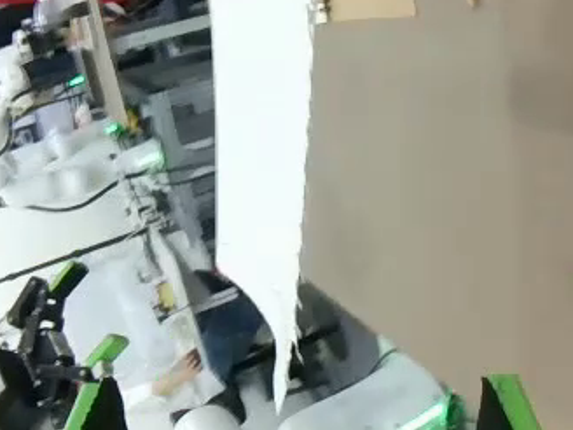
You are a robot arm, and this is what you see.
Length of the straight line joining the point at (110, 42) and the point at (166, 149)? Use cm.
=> 51.7 cm
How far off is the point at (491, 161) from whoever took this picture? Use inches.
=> 16.8 in
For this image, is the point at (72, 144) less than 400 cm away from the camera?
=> yes
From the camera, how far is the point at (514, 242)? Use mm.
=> 431 mm
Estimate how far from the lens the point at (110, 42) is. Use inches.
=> 81.1 in
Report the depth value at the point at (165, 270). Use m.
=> 2.757 m
